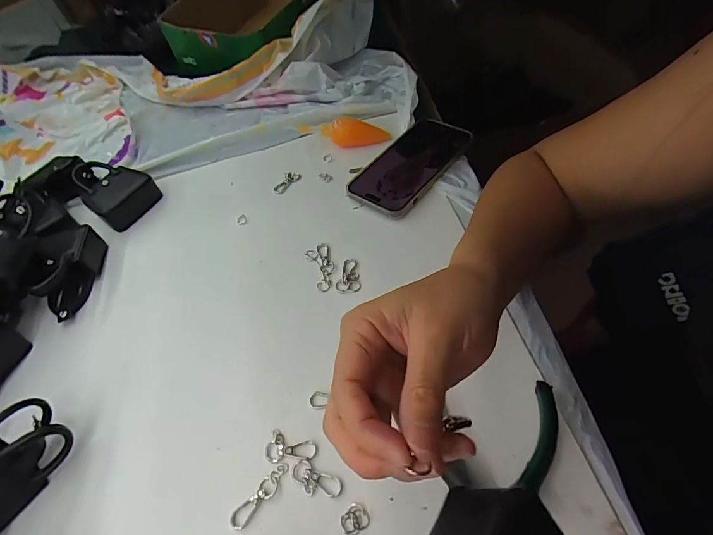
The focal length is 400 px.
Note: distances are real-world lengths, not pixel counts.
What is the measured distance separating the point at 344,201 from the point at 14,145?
0.572 meters

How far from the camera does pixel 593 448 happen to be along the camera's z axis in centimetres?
27.3

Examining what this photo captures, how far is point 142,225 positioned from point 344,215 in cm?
26.2

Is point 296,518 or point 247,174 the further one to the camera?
point 247,174

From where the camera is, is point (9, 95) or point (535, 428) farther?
point (9, 95)

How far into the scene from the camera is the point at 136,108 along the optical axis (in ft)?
2.250

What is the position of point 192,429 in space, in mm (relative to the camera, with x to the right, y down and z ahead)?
(-154, 152, 372)

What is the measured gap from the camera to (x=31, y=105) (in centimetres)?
70.3

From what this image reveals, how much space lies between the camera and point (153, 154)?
593 millimetres

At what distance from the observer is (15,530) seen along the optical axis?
308 mm

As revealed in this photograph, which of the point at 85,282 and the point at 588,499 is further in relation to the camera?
the point at 85,282

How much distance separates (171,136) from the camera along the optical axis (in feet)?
1.994

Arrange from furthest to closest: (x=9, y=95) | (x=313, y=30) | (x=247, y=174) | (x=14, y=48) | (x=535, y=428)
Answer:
(x=14, y=48) > (x=9, y=95) > (x=313, y=30) > (x=247, y=174) > (x=535, y=428)

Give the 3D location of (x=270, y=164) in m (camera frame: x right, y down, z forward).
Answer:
(-0.115, -0.138, 0.535)

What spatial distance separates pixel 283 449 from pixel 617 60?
139.0 centimetres

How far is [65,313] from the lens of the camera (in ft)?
1.380

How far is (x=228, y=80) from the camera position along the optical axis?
59.9 cm

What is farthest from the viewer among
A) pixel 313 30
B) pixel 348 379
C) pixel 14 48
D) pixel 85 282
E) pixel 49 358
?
pixel 14 48

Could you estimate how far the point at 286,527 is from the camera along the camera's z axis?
0.277m

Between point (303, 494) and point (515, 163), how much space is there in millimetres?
324

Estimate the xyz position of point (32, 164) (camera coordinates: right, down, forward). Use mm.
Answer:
(-503, -160, 616)

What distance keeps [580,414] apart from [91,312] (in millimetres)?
482

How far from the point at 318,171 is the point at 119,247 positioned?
0.260 meters
